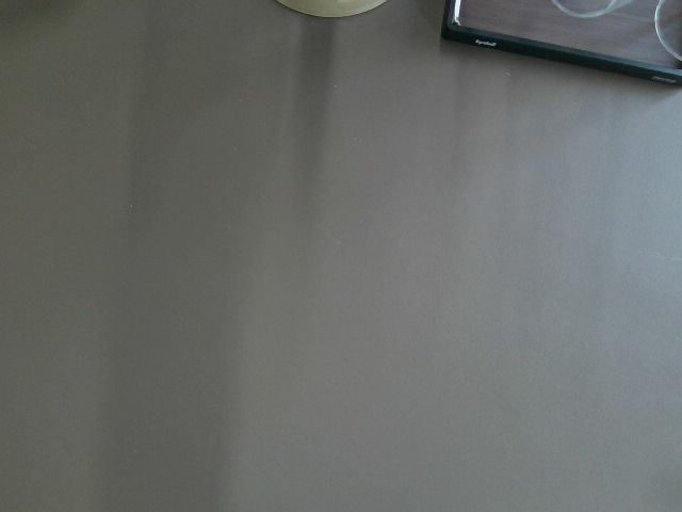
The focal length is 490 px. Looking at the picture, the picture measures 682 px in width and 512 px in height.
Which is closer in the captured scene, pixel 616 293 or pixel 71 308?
pixel 71 308

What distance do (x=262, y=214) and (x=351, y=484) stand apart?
0.214 meters

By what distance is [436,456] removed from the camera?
1.239 feet

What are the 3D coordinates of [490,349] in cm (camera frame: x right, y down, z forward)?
(11.5, 7.4, 38.2)

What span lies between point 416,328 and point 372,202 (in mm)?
102

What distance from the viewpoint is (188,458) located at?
0.363 meters

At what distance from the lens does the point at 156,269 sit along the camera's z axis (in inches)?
14.28

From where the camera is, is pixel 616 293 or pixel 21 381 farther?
pixel 616 293

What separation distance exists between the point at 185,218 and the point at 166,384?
0.123 m

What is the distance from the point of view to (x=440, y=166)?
1.245 feet

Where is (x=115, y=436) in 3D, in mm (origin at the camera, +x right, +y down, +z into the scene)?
(-166, 133, 360)

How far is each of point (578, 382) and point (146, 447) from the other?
0.332m

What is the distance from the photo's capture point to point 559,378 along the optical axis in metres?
0.386

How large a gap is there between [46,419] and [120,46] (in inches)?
10.94

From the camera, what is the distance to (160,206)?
1.192 feet

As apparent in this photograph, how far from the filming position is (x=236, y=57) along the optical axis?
36.9 centimetres

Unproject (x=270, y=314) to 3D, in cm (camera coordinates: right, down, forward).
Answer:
(-5.4, 4.5, 36.9)

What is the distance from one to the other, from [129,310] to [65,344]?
0.051m

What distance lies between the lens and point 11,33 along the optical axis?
35.7 centimetres

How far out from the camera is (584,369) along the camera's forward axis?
1.270ft
